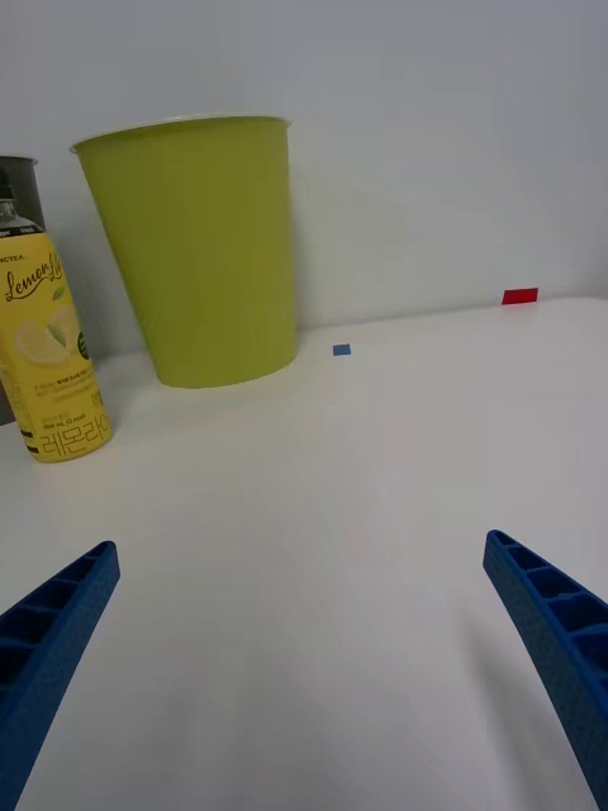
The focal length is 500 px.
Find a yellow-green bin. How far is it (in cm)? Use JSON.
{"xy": [202, 237], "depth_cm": 42.7}
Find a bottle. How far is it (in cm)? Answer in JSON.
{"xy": [47, 373], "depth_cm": 35.0}
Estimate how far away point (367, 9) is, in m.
0.501
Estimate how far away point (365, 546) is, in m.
0.247
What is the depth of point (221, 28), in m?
0.504
